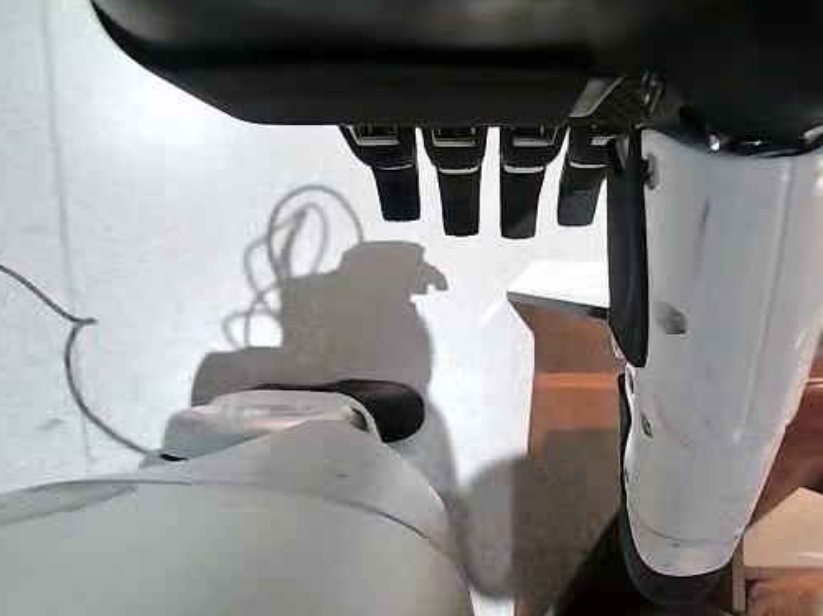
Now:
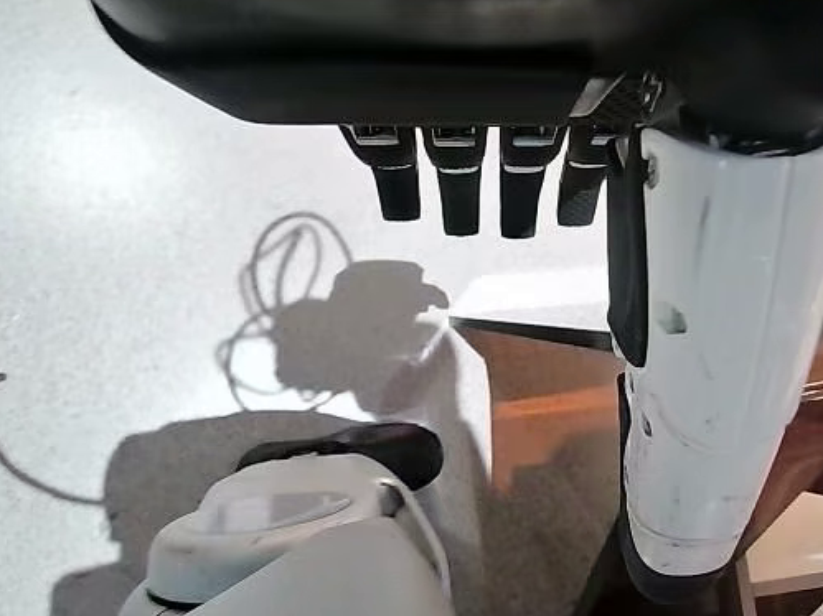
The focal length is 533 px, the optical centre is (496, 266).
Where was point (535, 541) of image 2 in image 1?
[557, 495]
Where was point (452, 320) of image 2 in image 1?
[508, 295]
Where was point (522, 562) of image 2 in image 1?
[543, 512]
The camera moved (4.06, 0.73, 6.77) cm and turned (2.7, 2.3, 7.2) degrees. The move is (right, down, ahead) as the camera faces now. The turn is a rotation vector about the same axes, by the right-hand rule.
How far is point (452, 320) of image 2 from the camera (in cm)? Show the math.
Same point in image 1: (508, 295)
Lens distortion: small
Without the rotation = (508, 295) rotated by (-2.7, -2.3, -7.2) degrees = (492, 320)
Shift in x = 492 − 452 = 40 px
Pixels from centre = 492 − 496 = -4 px
Depth = (focal length × move right − pixels from centre × move ahead) / shift = (533 × 4.06 − (-4) × 6.77) / 40 = (2163.98 − (-27.08)) / 40 = 2191.06 / 40 = 54.8 cm
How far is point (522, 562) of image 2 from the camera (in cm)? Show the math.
Same point in image 1: (543, 512)
Lens distortion: small
Without the rotation = (543, 512) rotated by (-2.7, -2.3, -7.2) degrees = (555, 535)
Shift in x = 555 − 522 = 33 px
Pixels from centre = 555 − 496 = 59 px
Depth = (focal length × move right − pixels from centre × move ahead) / shift = (533 × 4.06 − 59 × 6.77) / 33 = (2163.98 − 399.43) / 33 = 1764.55 / 33 = 53.5 cm
